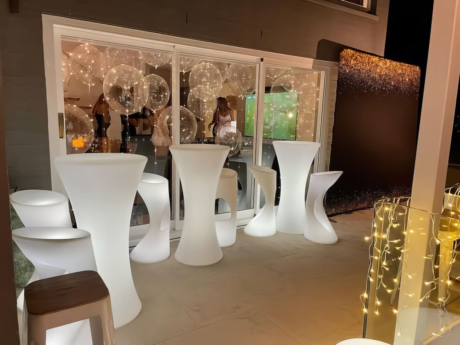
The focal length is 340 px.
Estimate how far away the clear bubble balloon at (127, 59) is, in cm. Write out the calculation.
Opposite edges: (105, 58), (145, 61)
Real size ≈ 35.0 cm
Size in the image = √((145 − 105)² + (61 − 58)²) = 40 px
Depth = focal length × real size ÷ size in the image = 340 × 35.0 ÷ 40 = 297.5 cm
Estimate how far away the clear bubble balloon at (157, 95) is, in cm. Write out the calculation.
Opposite edges: (155, 74), (155, 112)
Real size ≈ 34.9 cm
Size in the image = 112 − 74 = 38 px
Depth = focal length × real size ÷ size in the image = 340 × 34.9 ÷ 38 = 312.3 cm
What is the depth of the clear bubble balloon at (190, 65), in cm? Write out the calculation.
Opposite edges: (180, 61), (200, 61)
Real size ≈ 19.1 cm
Size in the image = 200 − 180 = 20 px
Depth = focal length × real size ÷ size in the image = 340 × 19.1 ÷ 20 = 324.7 cm
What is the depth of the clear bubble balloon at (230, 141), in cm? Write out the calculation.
Opposite edges: (230, 124), (230, 156)
Real size ≈ 34.7 cm
Size in the image = 156 − 124 = 32 px
Depth = focal length × real size ÷ size in the image = 340 × 34.7 ÷ 32 = 368.7 cm
